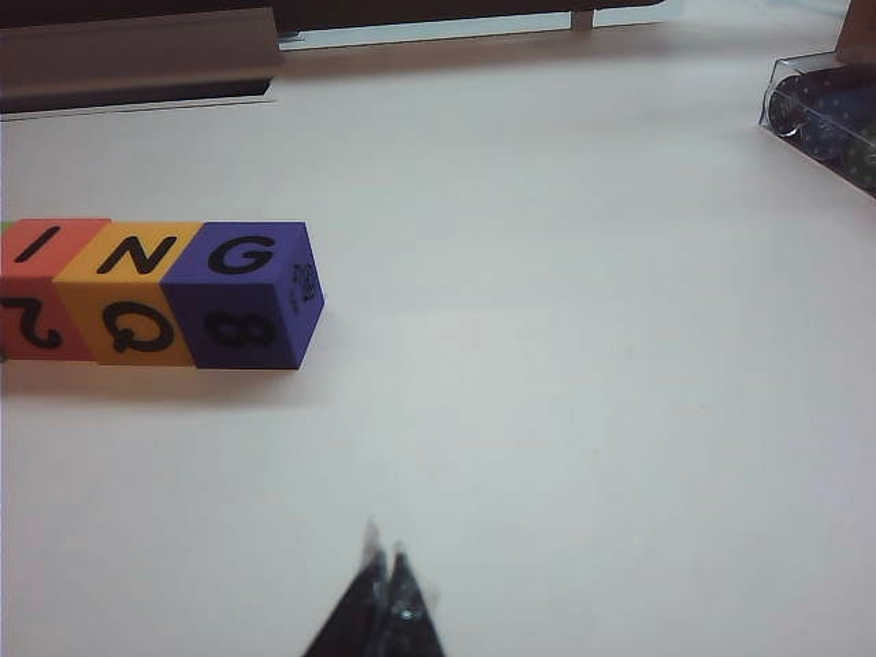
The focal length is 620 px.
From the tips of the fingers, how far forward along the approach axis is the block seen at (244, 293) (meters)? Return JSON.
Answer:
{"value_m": 0.171}
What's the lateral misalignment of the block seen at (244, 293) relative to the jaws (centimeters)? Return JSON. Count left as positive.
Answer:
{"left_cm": 8.1}
